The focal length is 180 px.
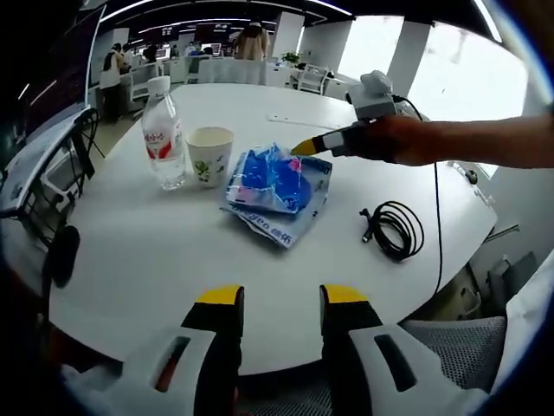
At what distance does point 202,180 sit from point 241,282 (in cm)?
16.3

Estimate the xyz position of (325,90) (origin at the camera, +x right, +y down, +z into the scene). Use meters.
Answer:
(0.818, -2.236, 2.940)

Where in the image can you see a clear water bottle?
(164, 137)

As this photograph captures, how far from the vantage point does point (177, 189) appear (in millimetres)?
262

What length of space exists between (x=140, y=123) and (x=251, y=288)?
58.7 cm

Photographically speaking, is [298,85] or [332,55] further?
[332,55]

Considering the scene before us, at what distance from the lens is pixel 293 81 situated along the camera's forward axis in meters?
2.921

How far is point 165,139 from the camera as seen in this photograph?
0.631 feet

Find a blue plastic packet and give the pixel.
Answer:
[275,178]

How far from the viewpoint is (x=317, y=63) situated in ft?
13.068

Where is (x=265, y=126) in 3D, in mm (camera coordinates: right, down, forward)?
(-47, -222, 474)

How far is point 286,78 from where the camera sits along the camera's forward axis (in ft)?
9.023

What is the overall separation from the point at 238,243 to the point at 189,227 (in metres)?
0.072

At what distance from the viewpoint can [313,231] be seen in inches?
10.28

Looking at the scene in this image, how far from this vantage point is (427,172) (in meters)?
0.574

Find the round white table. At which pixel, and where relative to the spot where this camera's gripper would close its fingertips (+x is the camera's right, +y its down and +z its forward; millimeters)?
(156,251), offset (-157, 6, 63)

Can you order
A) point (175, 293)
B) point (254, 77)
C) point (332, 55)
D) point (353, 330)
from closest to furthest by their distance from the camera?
point (353, 330)
point (175, 293)
point (254, 77)
point (332, 55)

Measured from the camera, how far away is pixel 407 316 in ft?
0.601

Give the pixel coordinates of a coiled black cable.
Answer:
(396, 228)

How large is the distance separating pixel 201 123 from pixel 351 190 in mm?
424

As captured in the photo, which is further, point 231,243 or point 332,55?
point 332,55

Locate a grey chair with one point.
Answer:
[454,338]

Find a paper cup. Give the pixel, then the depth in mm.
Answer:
(209, 154), 228 mm
